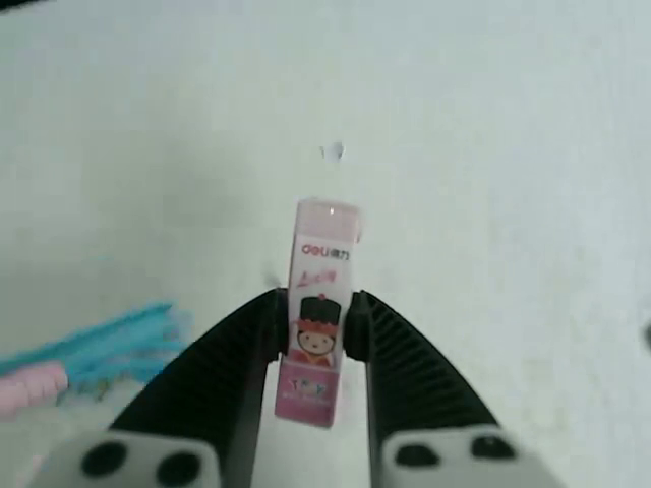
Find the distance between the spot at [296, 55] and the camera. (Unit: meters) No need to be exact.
The range from the camera to the spot at [296, 55] is 0.30 metres.
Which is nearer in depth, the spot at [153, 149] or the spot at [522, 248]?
Of the spot at [153, 149] and the spot at [522, 248], the one in front from the camera's view is the spot at [522, 248].
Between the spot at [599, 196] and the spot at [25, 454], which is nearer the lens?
Between the spot at [599, 196] and the spot at [25, 454], the nearer to the camera turns out to be the spot at [599, 196].
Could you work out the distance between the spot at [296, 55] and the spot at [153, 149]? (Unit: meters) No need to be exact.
The vector from the spot at [296, 55] to the spot at [153, 149] has a length of 0.12 metres.
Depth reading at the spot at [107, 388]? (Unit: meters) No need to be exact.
The spot at [107, 388] appears at a camera distance of 0.31 metres.
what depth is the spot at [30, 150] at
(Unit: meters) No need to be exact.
From the lens, the spot at [30, 150] is about 0.34 metres away.
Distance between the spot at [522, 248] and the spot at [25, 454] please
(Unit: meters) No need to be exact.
Going straight from the spot at [522, 248] to the spot at [25, 454] covers 0.35 metres.
